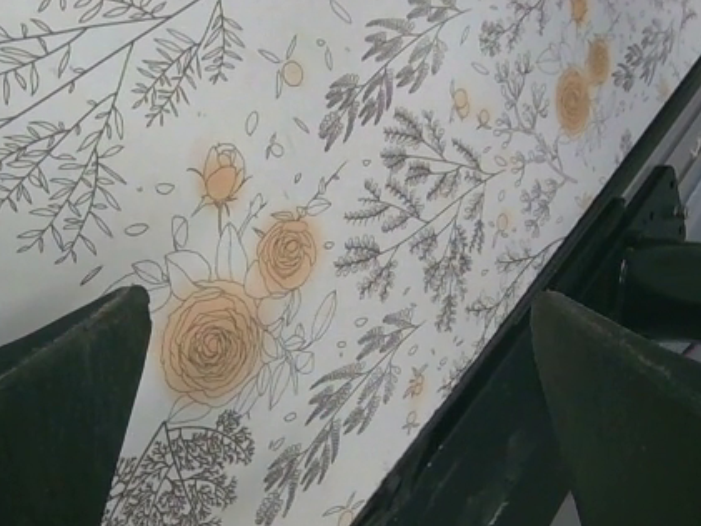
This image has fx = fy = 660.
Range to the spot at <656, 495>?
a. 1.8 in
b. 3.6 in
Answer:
b. 3.6 in
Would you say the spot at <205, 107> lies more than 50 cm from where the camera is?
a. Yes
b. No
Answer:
b. No
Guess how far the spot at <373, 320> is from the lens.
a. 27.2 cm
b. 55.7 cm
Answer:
a. 27.2 cm
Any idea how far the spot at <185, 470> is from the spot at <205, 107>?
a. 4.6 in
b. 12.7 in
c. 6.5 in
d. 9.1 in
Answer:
a. 4.6 in
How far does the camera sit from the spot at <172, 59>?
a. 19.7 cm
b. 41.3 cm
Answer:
a. 19.7 cm
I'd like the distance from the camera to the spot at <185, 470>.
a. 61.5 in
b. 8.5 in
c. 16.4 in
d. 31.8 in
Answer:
b. 8.5 in
